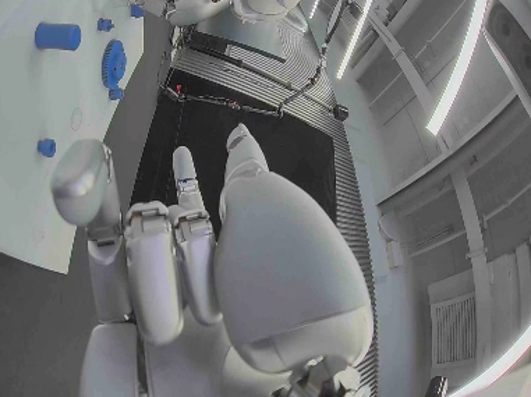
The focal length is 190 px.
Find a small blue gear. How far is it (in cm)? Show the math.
Position in the image: (113, 57)
Opposite edges: (114, 39), (114, 88)
Span in the image = 88 - 39 = 49 px
Actual span ~ 6.0 cm
Distance from the camera = focal length * actual span / span in the image = 190 * 6.0 / 49 = 23.3 cm
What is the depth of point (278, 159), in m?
1.114
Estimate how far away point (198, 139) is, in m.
0.998
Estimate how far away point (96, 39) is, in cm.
17.3
